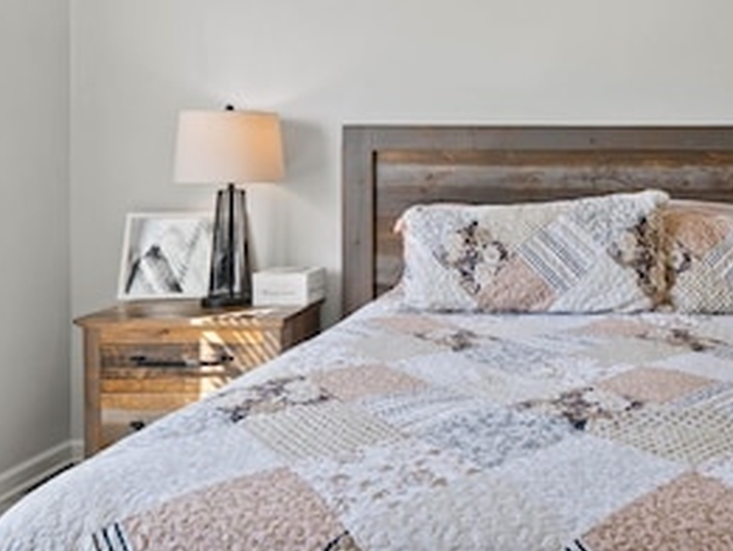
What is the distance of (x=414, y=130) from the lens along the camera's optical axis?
3.17m

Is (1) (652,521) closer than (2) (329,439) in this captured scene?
Yes

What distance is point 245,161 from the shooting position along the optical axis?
308 centimetres

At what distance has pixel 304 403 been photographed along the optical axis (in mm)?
1573

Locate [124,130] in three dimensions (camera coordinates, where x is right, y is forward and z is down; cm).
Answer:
(-88, 353, -56)

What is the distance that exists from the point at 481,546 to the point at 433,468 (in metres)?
0.18

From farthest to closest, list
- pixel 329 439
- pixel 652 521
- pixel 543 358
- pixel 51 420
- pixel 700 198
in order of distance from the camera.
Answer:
pixel 51 420 > pixel 700 198 > pixel 543 358 > pixel 329 439 > pixel 652 521

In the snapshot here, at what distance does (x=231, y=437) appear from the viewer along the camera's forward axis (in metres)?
1.43

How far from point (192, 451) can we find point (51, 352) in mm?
2348

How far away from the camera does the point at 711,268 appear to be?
7.90ft

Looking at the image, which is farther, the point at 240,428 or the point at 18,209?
the point at 18,209

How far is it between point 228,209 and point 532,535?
239 centimetres

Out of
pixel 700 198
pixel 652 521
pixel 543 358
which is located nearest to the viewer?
pixel 652 521

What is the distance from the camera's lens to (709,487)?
1085mm

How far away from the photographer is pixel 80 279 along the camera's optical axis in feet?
11.9

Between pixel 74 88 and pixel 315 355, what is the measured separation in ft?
6.82

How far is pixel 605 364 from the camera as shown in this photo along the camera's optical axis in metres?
1.77

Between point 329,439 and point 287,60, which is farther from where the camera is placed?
point 287,60

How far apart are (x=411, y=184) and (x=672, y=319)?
48.8 inches

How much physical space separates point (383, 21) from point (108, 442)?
5.71 ft

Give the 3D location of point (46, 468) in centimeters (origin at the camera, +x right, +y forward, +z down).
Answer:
(-113, 353, 71)

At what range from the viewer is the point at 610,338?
2.05 m

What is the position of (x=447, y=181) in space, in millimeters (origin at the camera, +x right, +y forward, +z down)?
(318, 3149, -352)
